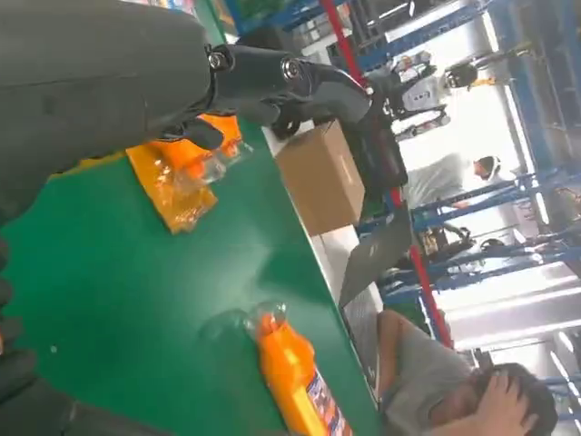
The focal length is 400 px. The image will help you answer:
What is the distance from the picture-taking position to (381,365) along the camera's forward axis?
118.9cm

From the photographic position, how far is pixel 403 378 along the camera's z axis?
44.57 inches

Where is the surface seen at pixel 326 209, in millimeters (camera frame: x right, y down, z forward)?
(83, -20, 934)

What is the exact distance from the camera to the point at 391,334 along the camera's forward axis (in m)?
1.291

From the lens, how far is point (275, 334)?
0.544 metres

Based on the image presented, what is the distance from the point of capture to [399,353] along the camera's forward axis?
1.217m

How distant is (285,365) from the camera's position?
534mm

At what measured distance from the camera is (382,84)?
3.801m

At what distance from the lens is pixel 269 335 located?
1.783 ft

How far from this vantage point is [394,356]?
1.217 m
